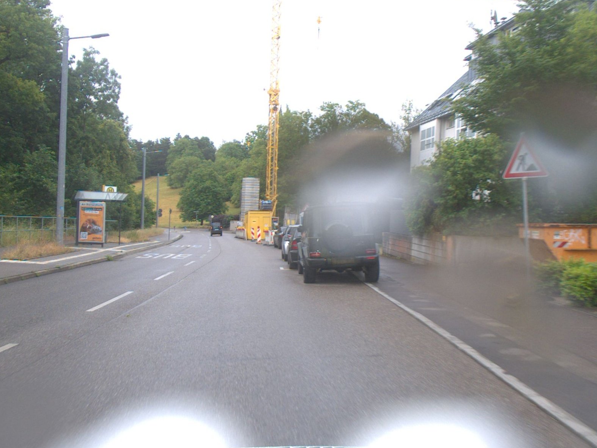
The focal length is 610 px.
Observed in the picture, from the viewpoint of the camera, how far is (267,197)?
72717 mm

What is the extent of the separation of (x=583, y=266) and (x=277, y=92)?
207 ft

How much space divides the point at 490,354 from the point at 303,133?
71211mm

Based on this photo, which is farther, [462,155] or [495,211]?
[495,211]

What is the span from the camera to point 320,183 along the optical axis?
3137 inches

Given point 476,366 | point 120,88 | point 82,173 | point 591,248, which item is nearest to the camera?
point 476,366

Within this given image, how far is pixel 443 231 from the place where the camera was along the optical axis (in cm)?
2052

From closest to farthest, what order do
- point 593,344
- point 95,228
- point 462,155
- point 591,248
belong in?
point 593,344, point 591,248, point 462,155, point 95,228

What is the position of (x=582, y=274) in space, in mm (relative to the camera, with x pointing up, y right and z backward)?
(-852, 5023, -10915)

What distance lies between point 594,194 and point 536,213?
90.8 inches

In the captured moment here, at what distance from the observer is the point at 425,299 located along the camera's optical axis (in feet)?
40.2

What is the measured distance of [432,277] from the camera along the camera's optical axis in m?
16.5

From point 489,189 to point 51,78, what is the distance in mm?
34695

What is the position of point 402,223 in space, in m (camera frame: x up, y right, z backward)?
(0.02, 4.46, -26.35)

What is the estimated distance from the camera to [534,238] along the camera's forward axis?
18.1 m

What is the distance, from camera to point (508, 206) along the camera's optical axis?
18.8m

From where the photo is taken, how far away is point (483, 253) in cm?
1835

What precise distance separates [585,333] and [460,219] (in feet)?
35.8

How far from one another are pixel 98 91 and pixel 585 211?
4144cm

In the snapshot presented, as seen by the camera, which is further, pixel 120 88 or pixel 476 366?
pixel 120 88

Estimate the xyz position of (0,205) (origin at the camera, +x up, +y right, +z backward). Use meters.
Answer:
(0.93, -16.16, -33.03)

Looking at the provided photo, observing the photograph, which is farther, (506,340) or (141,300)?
(141,300)

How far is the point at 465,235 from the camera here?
18.5m
